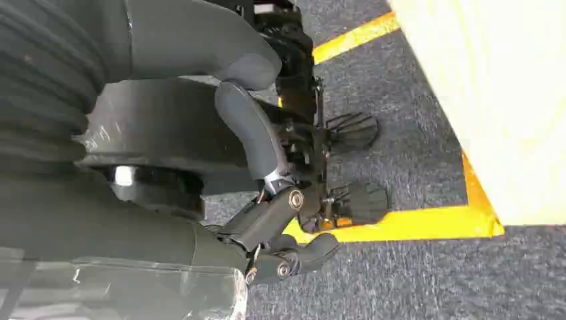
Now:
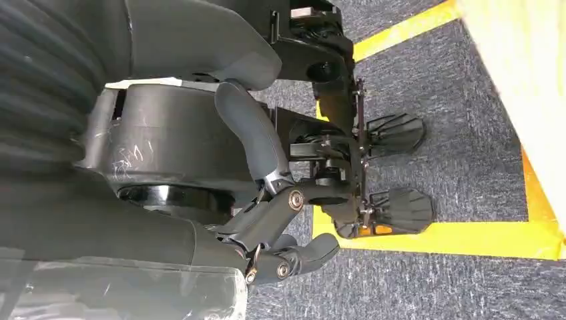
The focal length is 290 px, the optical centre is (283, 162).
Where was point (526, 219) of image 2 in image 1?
[466, 203]
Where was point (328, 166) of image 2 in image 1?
[293, 151]
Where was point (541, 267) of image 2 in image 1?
[479, 245]
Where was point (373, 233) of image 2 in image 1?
[335, 226]
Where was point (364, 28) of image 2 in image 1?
[322, 33]
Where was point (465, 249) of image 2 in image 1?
[416, 234]
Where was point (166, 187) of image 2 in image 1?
[134, 168]
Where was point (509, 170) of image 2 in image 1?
[451, 160]
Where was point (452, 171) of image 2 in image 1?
[403, 163]
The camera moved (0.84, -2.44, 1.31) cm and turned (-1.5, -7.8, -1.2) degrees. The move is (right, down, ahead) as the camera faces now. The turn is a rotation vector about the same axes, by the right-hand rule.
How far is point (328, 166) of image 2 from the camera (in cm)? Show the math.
Same point in image 1: (293, 151)
Lens distortion: small
With the camera's turn undone = (293, 151) rotated by (1.5, 7.8, 1.2) degrees = (333, 144)
Disparity in y = 144 - 166 = -22 px
Pixels from centre = 144 - 162 = -18 px
Depth = (focal length * move down - pixels from centre * move ahead) / disparity = (290 * (-2.44) - (-18) * 1.31) / (-22) = (-707.6 - (-23.58)) / (-22) = -684.02 / (-22) = 31.1 cm
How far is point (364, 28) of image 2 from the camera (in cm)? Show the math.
Same point in image 1: (322, 33)
Lens distortion: small
With the camera's turn undone = (322, 33) rotated by (1.5, 7.8, 1.2) degrees = (367, 21)
Disparity in y = 21 - 28 = -7 px, too small to triangulate
Depth ≈ 85.0 cm
